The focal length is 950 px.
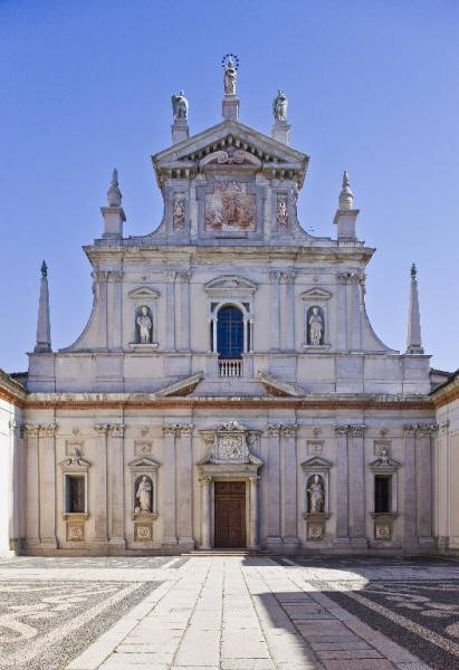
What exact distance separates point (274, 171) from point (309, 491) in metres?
13.1

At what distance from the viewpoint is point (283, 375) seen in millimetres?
37906

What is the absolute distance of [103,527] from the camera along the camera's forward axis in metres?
37.3

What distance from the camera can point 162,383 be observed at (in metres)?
37.8

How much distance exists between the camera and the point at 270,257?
38281mm

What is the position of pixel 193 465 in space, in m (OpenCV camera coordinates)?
(-1.42, 5.15, 37.62)

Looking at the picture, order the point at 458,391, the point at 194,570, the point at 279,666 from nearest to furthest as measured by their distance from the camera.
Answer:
the point at 279,666 → the point at 194,570 → the point at 458,391

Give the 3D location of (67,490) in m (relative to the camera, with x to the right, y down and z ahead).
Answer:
(-6.45, 6.20, 37.84)

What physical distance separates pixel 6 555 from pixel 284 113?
21.1 m

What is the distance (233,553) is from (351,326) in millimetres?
10138

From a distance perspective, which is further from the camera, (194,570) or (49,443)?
(49,443)

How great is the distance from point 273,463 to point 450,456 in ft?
22.7

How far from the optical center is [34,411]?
37.8 metres

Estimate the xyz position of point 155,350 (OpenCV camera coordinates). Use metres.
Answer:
(-2.95, 0.60, 37.97)

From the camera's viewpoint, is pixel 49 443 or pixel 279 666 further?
pixel 49 443

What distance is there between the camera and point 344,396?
3772 centimetres

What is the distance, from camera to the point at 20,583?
21.8 metres

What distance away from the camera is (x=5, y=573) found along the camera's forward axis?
25.4 m

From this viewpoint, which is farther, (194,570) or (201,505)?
(201,505)

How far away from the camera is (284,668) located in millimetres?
10406

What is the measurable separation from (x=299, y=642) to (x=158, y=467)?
2586 cm

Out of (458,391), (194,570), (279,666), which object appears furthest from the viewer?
(458,391)

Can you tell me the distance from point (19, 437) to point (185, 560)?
8.83 meters
